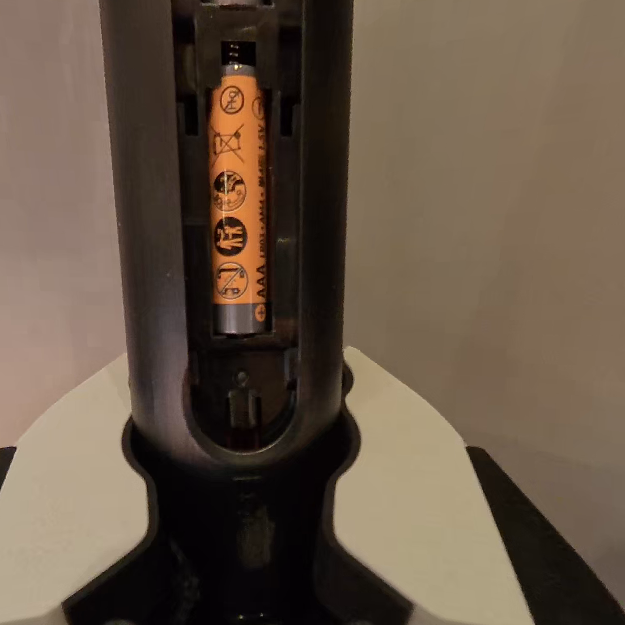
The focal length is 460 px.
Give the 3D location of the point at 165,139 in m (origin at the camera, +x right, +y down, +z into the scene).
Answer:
(-0.025, -0.027, 0.077)

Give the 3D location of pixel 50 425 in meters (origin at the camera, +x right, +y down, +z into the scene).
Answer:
(-0.055, 0.023, 0.085)

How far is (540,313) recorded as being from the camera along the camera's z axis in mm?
194

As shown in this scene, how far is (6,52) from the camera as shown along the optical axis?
0.158 meters

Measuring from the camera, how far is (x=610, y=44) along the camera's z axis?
187mm

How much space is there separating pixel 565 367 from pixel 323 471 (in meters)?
0.143

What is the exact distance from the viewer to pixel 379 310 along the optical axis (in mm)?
185

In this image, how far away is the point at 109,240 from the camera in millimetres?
168

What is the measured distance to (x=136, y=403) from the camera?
83 millimetres

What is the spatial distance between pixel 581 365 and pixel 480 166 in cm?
8.7

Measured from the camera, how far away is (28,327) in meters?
0.165

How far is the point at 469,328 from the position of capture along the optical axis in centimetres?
19.1

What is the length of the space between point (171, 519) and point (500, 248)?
156mm

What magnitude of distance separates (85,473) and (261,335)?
4.1cm

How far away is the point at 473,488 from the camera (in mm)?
82

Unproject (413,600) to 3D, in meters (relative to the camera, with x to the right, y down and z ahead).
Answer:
(0.014, 0.040, 0.060)
